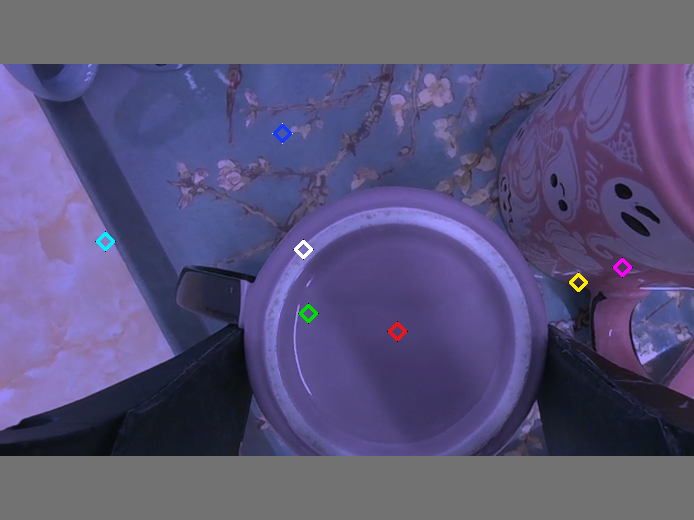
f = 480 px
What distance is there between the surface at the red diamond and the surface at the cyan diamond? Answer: 162 millimeters
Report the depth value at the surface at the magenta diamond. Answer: 137 millimeters
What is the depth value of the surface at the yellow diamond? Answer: 189 millimeters
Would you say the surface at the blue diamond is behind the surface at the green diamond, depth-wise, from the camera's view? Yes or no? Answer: Yes
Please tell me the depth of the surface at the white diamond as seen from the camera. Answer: 119 millimeters
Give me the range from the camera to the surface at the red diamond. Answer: 120 millimeters
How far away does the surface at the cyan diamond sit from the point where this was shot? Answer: 225 millimeters
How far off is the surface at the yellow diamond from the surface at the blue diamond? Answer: 143 millimeters
